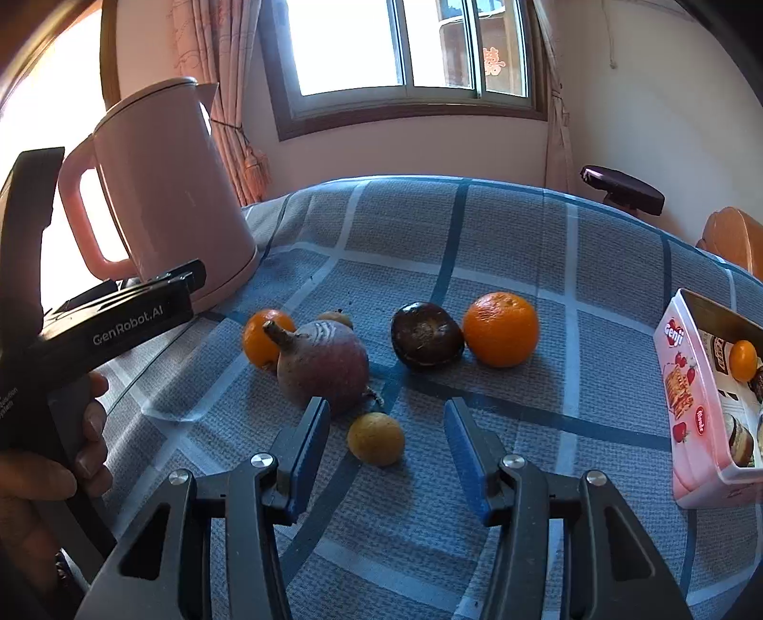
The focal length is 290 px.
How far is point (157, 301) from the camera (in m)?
0.10
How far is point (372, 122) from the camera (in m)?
0.95
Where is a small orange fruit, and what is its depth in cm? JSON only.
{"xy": [501, 330], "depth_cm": 15.1}
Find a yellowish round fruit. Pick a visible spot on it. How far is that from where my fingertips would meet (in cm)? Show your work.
Where the fingertips would meet: at (387, 409), depth ≈ 12.9 cm
Yellowish round fruit: at (375, 438), depth ≈ 12.3 cm
Ahead = object depth - fingertip depth = 12.3 - 12.9 = -0.6 cm
Right of the fingertips ≈ -0.5 cm
Down from the fingertips ≈ 1.2 cm
Distance = sqrt(ahead^2 + right^2 + down^2) = sqrt((-0.6)^2 + (-0.5)^2 + 1.2^2) = 1.4 cm
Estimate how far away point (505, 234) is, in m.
0.23
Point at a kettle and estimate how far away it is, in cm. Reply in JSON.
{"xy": [165, 183], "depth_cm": 17.7}
